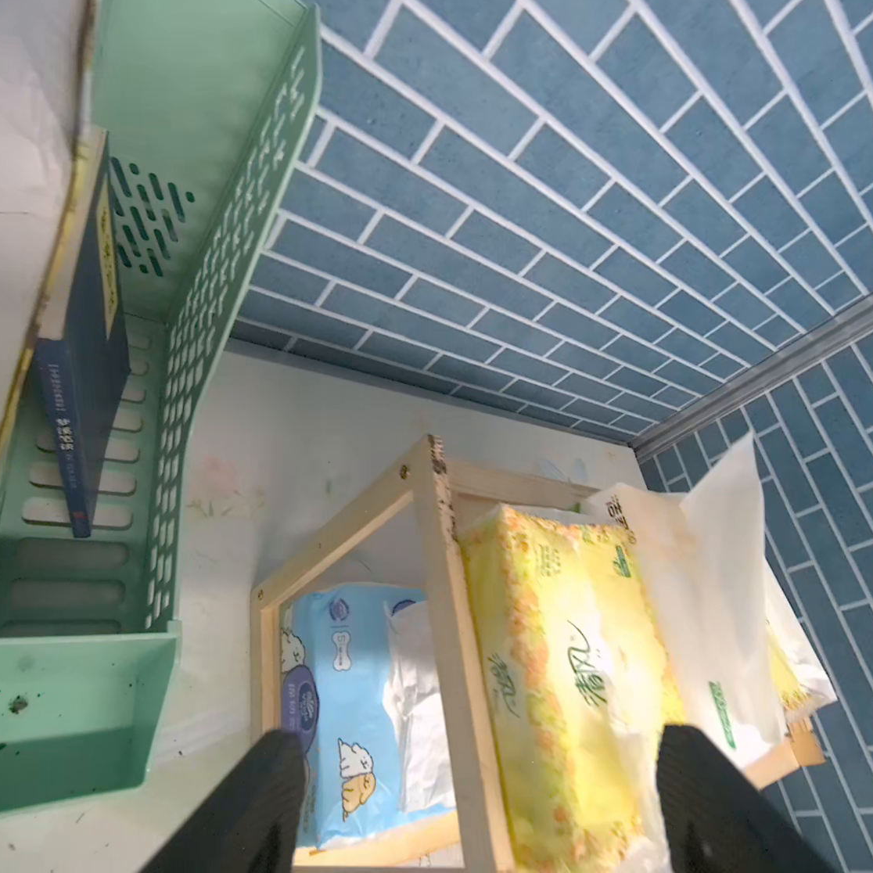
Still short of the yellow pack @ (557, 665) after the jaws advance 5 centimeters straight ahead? Yes
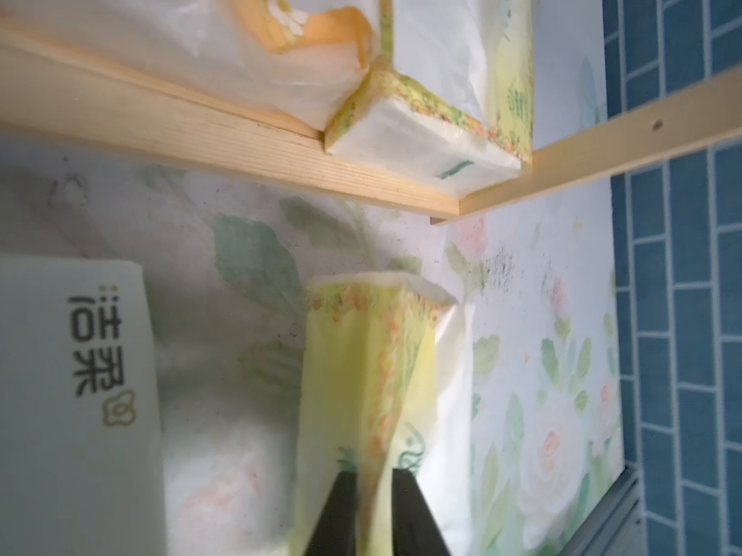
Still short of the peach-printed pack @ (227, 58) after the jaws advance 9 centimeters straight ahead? No
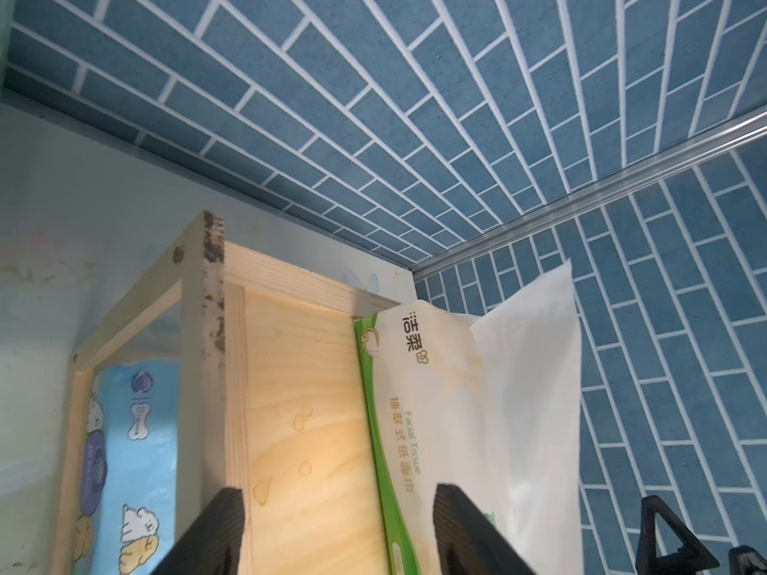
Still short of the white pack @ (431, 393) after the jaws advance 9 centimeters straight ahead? No
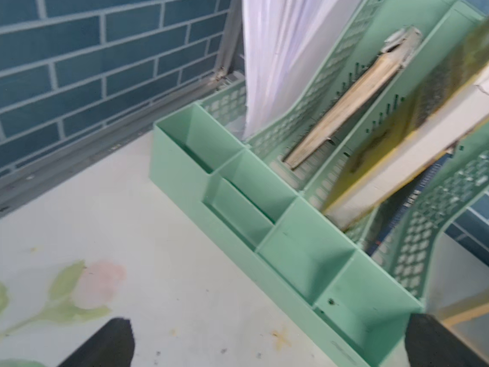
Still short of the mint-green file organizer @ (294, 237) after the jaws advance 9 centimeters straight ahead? Yes
